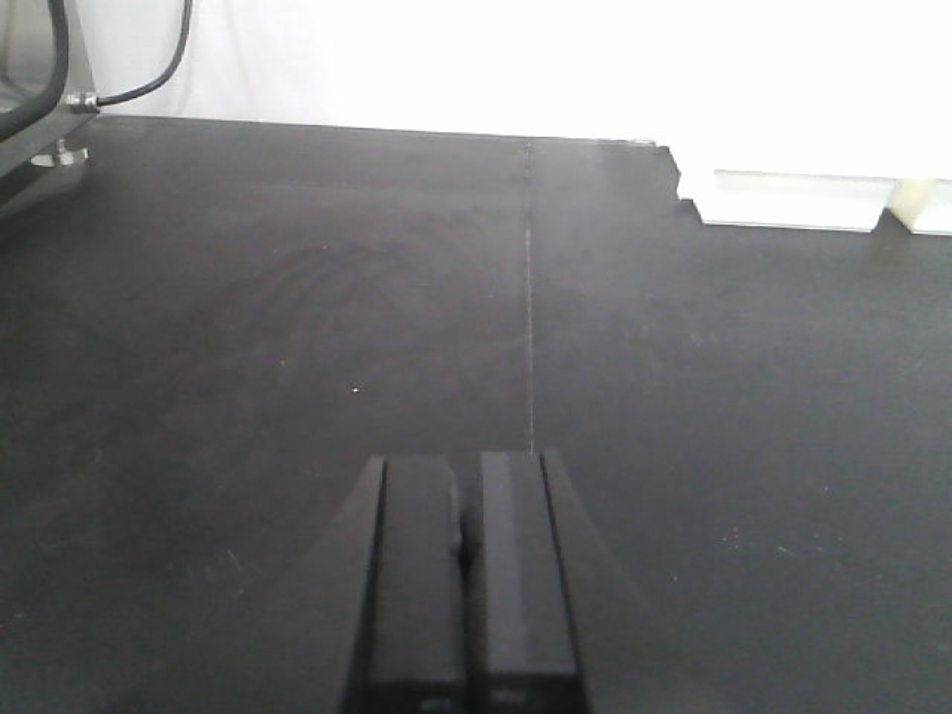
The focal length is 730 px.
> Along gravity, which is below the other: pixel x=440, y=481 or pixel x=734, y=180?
It's pixel x=734, y=180.
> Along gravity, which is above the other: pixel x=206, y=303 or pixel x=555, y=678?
It's pixel x=555, y=678.
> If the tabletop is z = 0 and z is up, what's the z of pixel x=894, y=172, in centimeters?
Its height is 5.5 cm.
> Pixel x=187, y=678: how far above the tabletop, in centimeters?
It's 17.5 cm up.
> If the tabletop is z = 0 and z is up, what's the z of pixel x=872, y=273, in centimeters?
Its height is 0.0 cm.
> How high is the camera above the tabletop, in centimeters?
It's 23.8 cm up.
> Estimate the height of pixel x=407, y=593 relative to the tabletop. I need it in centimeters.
Its height is 16.7 cm.
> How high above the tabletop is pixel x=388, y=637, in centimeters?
Its height is 16.7 cm.
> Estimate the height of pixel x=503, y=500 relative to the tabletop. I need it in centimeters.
Its height is 16.5 cm.
